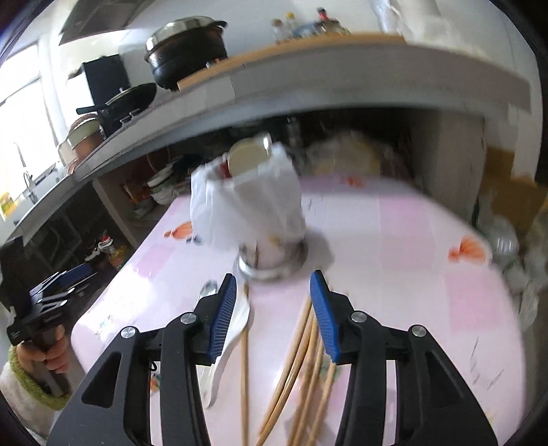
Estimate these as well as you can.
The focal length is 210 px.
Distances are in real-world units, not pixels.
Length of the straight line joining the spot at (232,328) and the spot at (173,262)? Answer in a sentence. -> Measured in 3D, the distance from the spot at (232,328) to the spot at (173,262) is 21.2 centimetres.
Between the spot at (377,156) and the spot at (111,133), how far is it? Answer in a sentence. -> The spot at (111,133) and the spot at (377,156) are 108.5 centimetres apart.
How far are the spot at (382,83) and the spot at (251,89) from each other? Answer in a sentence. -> The spot at (251,89) lies at a distance from the spot at (382,83) of about 21.5 centimetres.
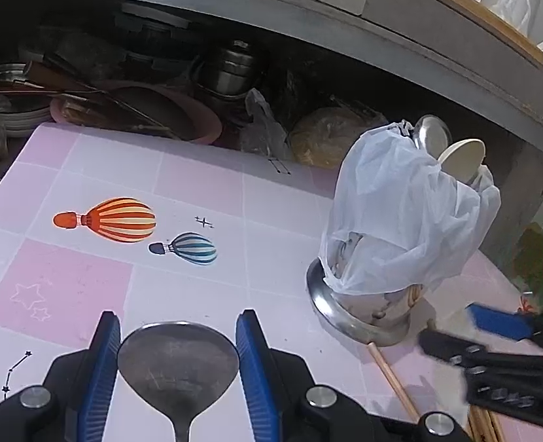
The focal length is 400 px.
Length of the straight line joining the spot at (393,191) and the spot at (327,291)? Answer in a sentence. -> Measured in 3D, the distance from the spot at (393,191) to the spot at (327,291) is 12.3 centimetres.
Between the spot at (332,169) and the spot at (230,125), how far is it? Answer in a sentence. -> The spot at (230,125) and the spot at (332,169) are 21.6 centimetres apart.
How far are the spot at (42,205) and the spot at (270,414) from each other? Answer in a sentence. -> The spot at (270,414) lies at a distance from the spot at (42,205) of about 33.1 centimetres.
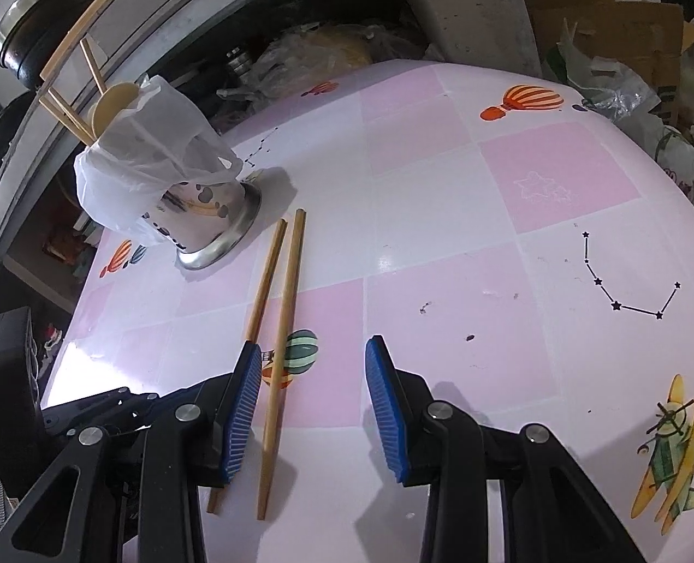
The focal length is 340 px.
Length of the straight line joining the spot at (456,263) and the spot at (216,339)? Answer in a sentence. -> Measured in 3D, the distance from the spot at (456,263) to the spot at (216,339) is 18.4 centimetres.
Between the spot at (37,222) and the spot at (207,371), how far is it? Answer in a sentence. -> The spot at (207,371) and the spot at (37,222) are 116.9 centimetres apart.
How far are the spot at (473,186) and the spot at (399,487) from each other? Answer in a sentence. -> The spot at (399,487) lies at a distance from the spot at (473,186) of about 19.0 centimetres.
